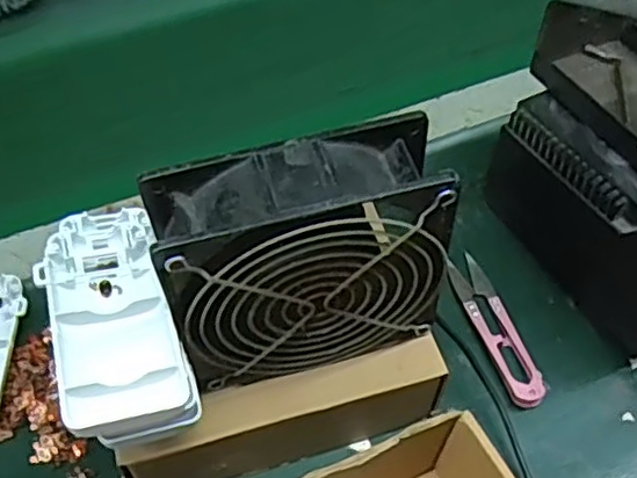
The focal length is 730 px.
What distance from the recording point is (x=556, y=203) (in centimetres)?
42.1

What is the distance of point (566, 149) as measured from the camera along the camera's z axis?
1.334 feet

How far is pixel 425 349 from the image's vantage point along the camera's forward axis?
0.362 m

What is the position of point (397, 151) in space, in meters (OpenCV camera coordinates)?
(0.032, -0.036, 0.297)

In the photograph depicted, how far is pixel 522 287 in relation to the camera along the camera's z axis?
0.448 meters

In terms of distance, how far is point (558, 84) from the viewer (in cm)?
42.5

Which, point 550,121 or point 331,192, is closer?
point 331,192

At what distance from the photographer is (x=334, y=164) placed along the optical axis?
28.2 cm

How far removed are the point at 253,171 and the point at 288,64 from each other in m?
0.410

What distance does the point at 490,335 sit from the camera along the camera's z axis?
0.422 m

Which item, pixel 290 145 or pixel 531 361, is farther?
pixel 531 361

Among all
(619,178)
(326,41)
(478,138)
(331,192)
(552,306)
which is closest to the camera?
(331,192)

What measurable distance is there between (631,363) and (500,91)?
0.225 meters

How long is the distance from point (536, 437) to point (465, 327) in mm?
73

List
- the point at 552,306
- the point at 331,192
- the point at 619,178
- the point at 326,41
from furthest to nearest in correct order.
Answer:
the point at 326,41 > the point at 552,306 > the point at 619,178 > the point at 331,192

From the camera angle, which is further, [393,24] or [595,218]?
[393,24]

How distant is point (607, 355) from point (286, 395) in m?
0.198

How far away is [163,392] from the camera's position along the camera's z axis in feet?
0.879

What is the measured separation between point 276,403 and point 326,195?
0.126 m

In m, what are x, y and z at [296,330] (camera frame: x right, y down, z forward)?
(-0.010, 0.041, 0.325)

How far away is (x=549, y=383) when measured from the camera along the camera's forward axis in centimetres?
41.0

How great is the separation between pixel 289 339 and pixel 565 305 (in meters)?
0.198

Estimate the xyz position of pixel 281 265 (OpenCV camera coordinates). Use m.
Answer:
(-0.015, 0.010, 0.285)
